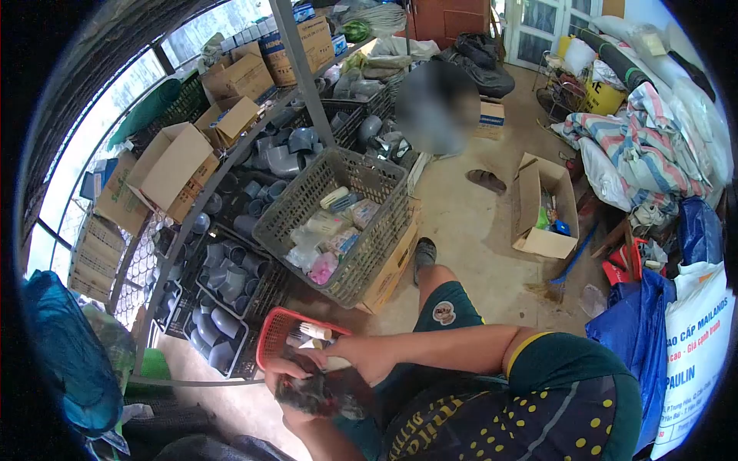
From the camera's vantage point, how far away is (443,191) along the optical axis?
53.96 inches

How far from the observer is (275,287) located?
3.375 feet

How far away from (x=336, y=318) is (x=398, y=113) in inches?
52.92

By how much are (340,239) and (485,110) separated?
4.747 feet

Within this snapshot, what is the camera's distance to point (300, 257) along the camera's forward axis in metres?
0.835

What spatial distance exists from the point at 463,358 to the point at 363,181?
0.732 m

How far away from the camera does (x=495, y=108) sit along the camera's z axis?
1.414 metres

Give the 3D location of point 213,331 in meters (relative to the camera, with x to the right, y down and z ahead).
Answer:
(-0.784, 0.441, 0.826)

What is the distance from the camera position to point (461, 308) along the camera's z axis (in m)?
0.581

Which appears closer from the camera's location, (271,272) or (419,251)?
(271,272)

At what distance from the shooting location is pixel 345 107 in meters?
1.313

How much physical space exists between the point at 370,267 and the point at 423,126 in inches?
44.02

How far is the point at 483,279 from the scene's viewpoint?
1131 mm

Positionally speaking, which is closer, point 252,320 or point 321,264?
point 321,264

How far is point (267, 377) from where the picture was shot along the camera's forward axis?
0.797ft

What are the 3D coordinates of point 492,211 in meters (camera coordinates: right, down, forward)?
(0.654, -0.151, 1.292)

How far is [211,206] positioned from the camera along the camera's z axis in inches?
42.22

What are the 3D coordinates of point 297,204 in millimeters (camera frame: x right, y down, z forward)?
(-311, -119, 829)

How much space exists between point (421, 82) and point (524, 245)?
1368mm

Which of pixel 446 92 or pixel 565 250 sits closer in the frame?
pixel 565 250

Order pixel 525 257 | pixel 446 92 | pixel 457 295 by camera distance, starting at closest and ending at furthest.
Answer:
pixel 457 295 → pixel 525 257 → pixel 446 92

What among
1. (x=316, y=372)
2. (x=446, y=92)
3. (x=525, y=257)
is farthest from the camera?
(x=446, y=92)

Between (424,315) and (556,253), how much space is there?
88.1 centimetres
